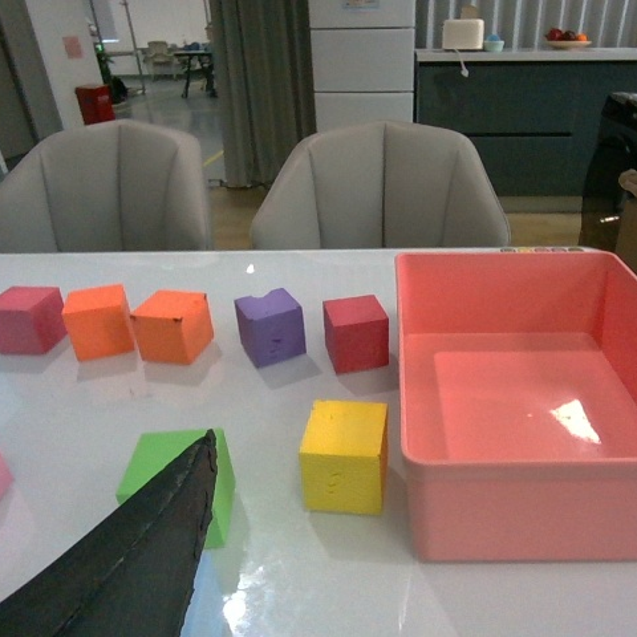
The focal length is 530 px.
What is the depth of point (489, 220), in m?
0.968
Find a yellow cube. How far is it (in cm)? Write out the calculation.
Pixel: (344, 455)
Edges: (343, 401), (343, 512)
Apparent size = 512 - 401 = 111 px
Physical size ≈ 8.5 cm
Distance = focal length * physical size / apparent size = 530 * 8.5 / 111 = 40.6 cm
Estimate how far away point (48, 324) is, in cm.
61.2
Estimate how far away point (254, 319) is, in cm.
55.1
